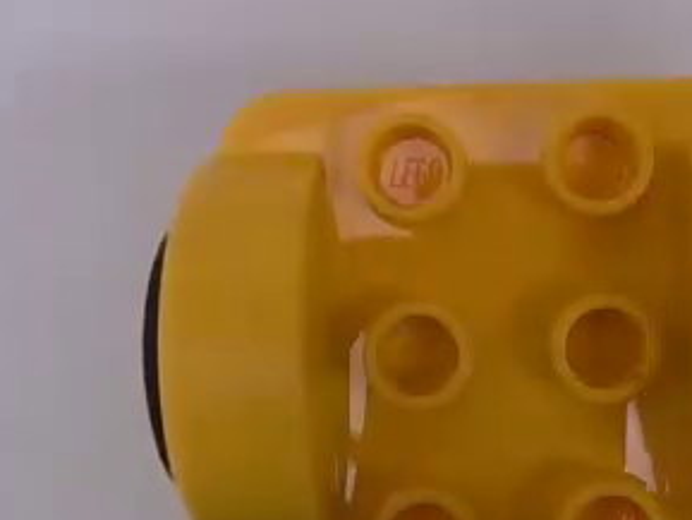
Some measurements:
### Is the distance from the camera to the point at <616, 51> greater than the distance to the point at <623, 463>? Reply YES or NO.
YES

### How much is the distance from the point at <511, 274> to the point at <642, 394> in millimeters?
I'd say 16 millimeters.

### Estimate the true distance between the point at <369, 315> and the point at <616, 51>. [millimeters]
They're about 67 millimeters apart.

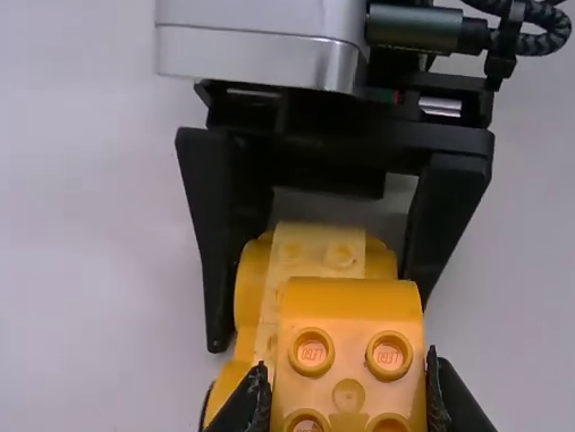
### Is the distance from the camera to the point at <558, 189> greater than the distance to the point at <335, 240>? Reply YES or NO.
YES

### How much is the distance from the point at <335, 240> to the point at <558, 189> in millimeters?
I'd say 131 millimeters.

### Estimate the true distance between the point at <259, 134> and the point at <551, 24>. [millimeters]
They're about 89 millimeters apart.

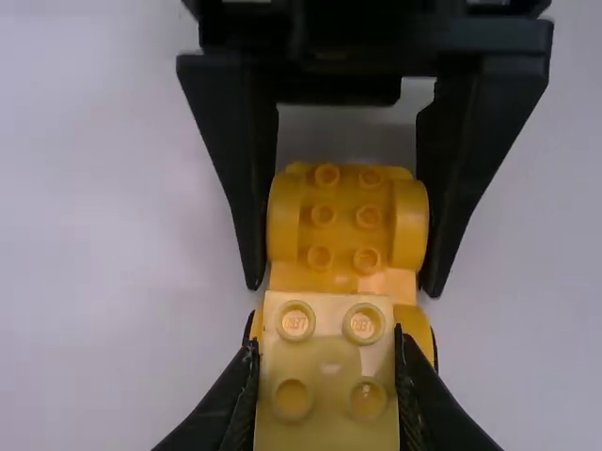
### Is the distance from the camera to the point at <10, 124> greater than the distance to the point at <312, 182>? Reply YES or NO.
YES

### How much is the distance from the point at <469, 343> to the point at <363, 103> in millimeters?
I'd say 103 millimeters.

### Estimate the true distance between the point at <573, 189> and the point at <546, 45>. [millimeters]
They're about 89 millimeters apart.

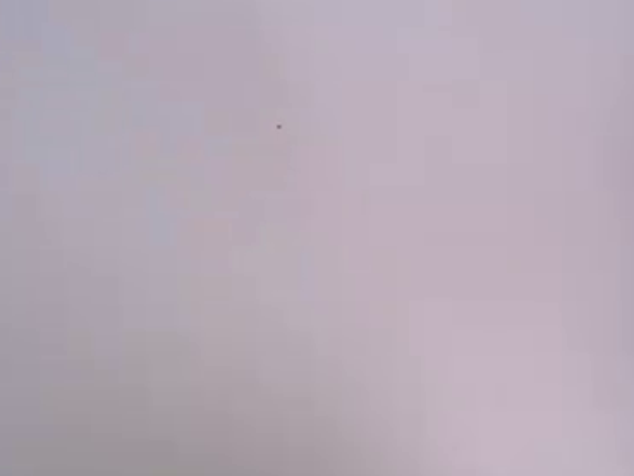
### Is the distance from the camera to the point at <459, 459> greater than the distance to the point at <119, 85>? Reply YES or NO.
NO

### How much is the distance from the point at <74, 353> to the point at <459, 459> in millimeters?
I'd say 137 millimeters.

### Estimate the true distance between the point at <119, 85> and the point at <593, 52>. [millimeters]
They're about 186 millimeters apart.

